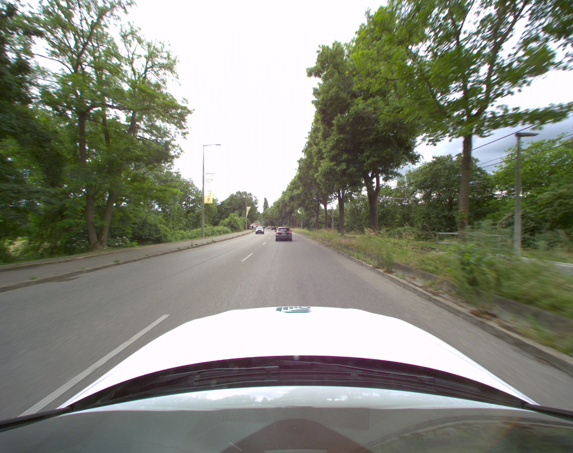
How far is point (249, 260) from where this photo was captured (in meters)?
9.79

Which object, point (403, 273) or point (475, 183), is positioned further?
point (475, 183)

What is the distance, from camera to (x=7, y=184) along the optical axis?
27.3ft

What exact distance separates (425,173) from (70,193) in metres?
34.9

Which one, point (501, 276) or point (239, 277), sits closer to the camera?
point (501, 276)

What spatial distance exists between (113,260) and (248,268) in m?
6.09

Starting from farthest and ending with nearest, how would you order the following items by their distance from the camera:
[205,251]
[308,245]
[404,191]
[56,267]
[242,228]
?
[242,228] > [404,191] > [308,245] > [205,251] > [56,267]

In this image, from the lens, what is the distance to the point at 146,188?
13.3m

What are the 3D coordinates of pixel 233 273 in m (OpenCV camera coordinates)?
(-1.92, 1.58, 7.15)

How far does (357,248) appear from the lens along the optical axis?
1059 centimetres

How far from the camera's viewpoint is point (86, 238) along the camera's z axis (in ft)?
39.1

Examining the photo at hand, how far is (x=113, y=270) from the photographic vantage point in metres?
7.90

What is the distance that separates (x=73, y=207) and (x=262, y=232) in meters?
34.2

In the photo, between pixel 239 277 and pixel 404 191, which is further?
pixel 404 191

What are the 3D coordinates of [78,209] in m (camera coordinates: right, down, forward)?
(-10.02, -0.72, 10.11)

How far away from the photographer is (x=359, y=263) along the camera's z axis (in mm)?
8904

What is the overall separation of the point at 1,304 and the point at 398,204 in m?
52.2

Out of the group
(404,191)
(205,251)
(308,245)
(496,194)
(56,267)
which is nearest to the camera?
(56,267)

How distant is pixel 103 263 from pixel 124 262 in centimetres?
74

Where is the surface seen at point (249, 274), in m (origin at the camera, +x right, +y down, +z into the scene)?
(-1.35, 1.58, 6.97)

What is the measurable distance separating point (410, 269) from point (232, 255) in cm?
876

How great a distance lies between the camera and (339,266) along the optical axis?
325 inches

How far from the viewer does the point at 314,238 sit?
23.9 metres
